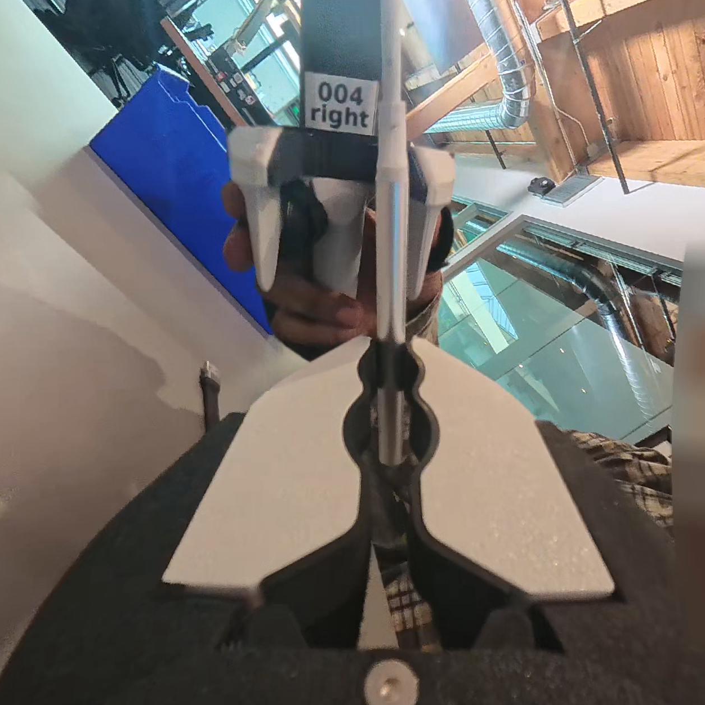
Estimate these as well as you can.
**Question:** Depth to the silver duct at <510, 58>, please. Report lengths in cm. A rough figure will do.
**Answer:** Around 353 centimetres.

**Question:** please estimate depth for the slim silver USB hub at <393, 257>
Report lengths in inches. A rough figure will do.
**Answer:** The depth is 4 inches.

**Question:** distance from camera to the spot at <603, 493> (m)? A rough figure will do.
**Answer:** Approximately 0.07 metres.

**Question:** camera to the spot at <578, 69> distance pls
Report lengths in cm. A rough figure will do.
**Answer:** That's 382 centimetres.

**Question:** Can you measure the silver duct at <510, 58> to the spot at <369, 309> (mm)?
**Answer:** My estimate is 4157 millimetres.

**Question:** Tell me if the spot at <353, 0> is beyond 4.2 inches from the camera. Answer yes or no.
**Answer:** yes

